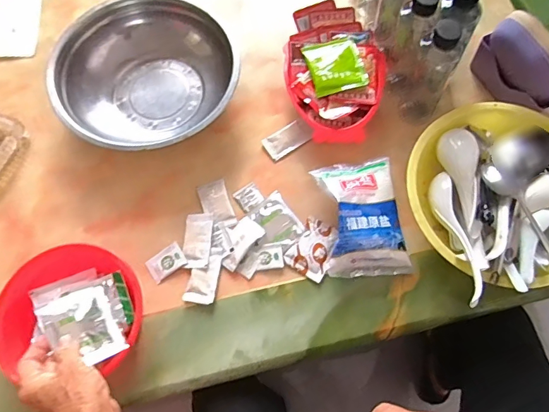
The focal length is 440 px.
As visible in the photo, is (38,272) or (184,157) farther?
(184,157)

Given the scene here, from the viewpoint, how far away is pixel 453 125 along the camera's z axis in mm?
606

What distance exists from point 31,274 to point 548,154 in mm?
686

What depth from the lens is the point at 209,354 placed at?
22.59 inches

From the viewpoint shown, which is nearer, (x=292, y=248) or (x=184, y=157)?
(x=292, y=248)

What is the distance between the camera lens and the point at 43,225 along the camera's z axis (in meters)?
0.647

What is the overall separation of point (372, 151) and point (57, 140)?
0.466 m

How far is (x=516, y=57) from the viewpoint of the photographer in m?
0.581

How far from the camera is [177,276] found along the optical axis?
1.977ft

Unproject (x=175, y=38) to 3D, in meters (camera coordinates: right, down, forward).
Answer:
(-0.145, -0.250, 0.677)

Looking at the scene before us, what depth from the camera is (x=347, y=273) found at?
0.564 m

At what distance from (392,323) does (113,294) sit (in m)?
0.361

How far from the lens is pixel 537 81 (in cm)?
57.0

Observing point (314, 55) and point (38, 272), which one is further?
point (314, 55)

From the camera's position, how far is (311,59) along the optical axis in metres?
0.640

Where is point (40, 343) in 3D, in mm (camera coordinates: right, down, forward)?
(-238, 141, 476)

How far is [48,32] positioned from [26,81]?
94 mm

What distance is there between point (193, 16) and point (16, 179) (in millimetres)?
345

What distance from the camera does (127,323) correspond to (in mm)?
563

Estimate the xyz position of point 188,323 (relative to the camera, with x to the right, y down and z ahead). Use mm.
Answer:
(-109, 153, 584)

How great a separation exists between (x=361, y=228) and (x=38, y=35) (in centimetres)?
61.0
